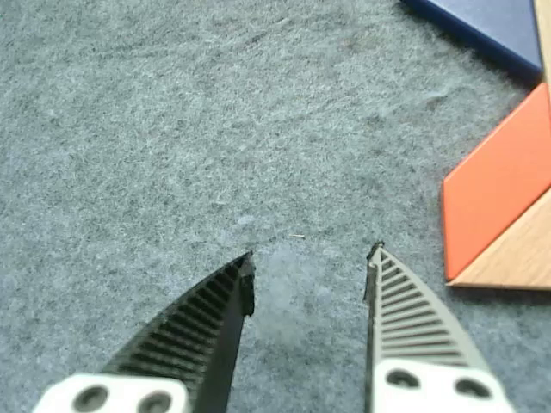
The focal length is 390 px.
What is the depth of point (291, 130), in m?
0.16
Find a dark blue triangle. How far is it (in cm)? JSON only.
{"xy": [500, 27], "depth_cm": 13.9}
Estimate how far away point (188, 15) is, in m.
0.19
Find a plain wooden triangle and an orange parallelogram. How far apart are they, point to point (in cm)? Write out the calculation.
Plain wooden triangle: pixel (515, 261), depth ≈ 12.4 cm
Orange parallelogram: pixel (504, 175), depth ≈ 12.8 cm
Offset across the image ≈ 2.8 cm
Depth offset = 12.8 - 12.4 = 0.4 cm
Distance = √(offset across the image² + depth offset²) = √(2.8² + 0.4²) = 2.8 cm
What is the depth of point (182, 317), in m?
0.10
